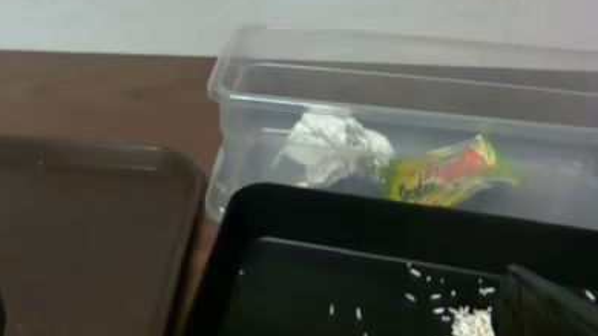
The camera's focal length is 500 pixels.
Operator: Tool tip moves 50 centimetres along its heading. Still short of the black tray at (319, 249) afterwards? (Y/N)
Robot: N
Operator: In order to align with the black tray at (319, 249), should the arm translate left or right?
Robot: right
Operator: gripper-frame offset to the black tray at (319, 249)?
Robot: right 5.4 centimetres; down 14.3 centimetres; forward 20.4 centimetres
